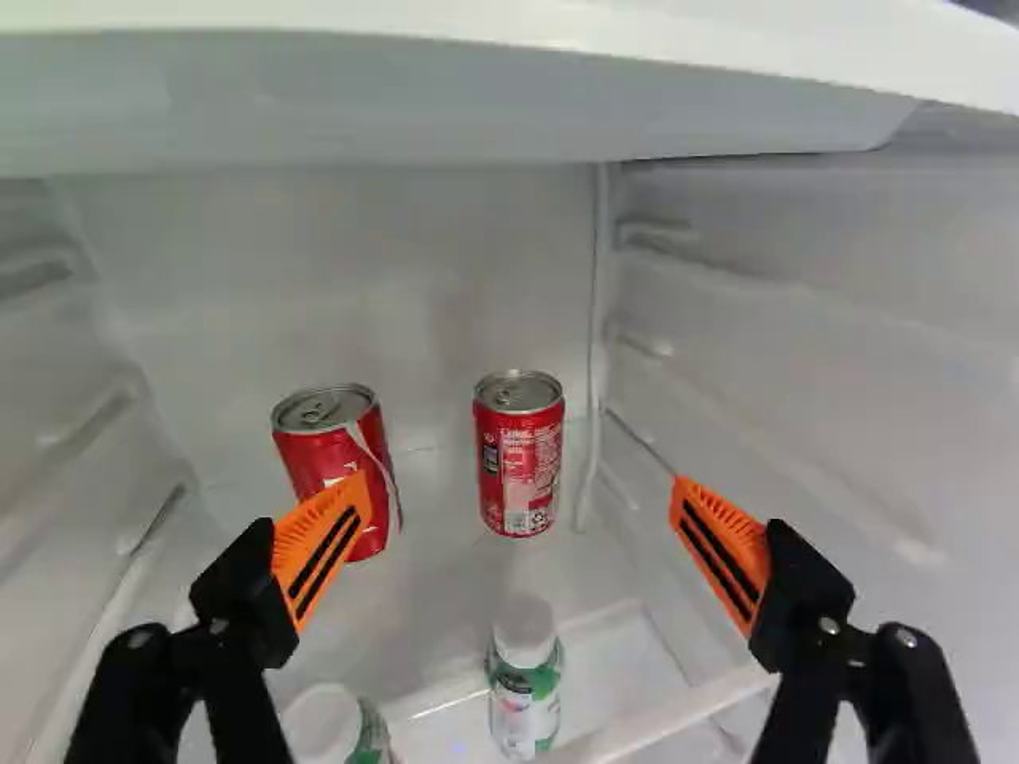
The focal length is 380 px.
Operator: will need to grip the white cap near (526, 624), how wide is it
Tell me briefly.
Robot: Around 0.040 metres across.
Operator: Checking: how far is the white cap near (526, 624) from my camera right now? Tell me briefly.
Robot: Around 0.250 metres.
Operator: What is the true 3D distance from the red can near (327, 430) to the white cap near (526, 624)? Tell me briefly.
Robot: My estimate is 0.176 metres.
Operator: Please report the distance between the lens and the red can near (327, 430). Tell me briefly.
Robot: About 0.201 metres.
